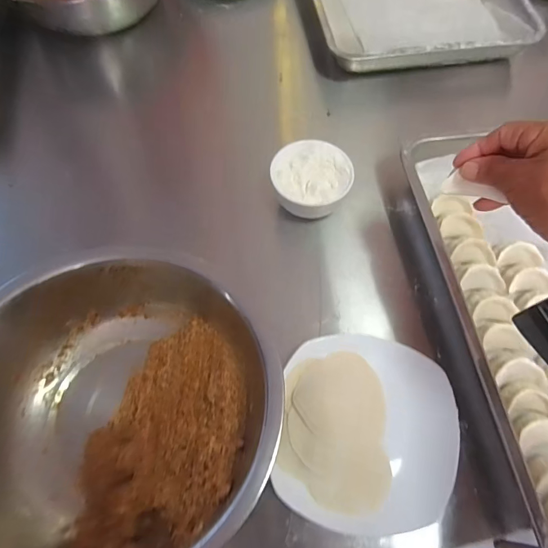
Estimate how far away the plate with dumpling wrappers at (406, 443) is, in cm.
38.0
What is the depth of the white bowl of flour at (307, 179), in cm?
48.4
